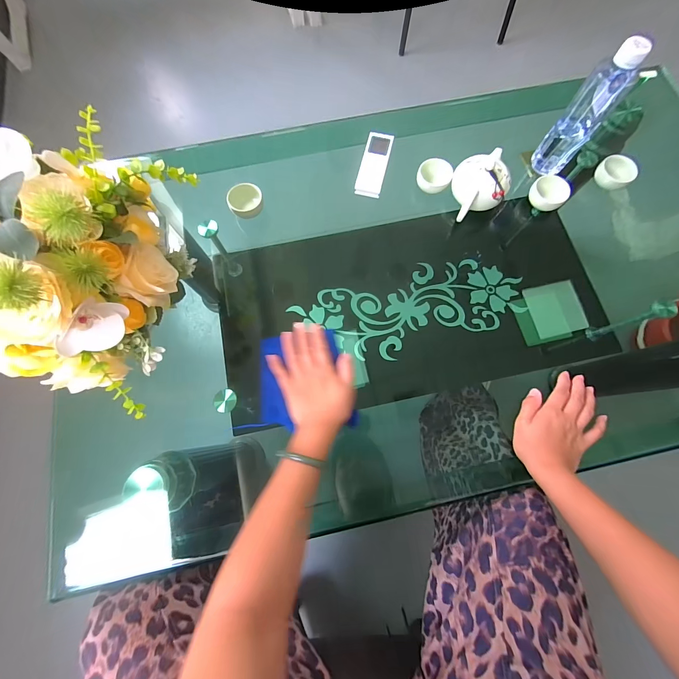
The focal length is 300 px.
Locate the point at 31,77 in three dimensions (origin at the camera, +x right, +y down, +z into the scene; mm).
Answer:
(-1363, -1157, 1343)

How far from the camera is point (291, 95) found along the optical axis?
1561 mm

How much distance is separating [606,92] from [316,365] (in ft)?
1.93

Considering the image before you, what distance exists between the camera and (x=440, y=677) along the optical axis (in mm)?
353

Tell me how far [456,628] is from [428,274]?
587 mm

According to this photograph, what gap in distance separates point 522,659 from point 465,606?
6.7cm

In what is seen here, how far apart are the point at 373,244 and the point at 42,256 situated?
2.367 ft

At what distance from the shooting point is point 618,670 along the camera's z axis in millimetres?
524

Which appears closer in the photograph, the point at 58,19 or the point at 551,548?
the point at 551,548

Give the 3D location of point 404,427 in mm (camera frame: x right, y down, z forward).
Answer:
(183, 246, 848)

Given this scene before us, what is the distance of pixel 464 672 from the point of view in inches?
13.45

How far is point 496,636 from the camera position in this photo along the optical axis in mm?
340

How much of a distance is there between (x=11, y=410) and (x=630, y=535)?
1.44 metres

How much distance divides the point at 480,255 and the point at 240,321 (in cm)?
68.0

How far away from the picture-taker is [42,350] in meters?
0.31

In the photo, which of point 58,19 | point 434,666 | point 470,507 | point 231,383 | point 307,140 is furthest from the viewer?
point 58,19

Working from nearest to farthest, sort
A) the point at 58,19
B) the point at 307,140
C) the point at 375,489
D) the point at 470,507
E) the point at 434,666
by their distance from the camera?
the point at 434,666 < the point at 470,507 < the point at 307,140 < the point at 375,489 < the point at 58,19

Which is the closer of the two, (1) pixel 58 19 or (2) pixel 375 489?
(2) pixel 375 489

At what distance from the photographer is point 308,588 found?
0.75 meters

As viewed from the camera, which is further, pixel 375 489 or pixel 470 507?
pixel 375 489

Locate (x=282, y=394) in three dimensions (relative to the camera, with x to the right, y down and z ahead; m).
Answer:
(-0.081, 0.078, 0.433)

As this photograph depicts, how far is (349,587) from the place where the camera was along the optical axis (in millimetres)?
743

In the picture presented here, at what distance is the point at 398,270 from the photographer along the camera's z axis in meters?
0.86
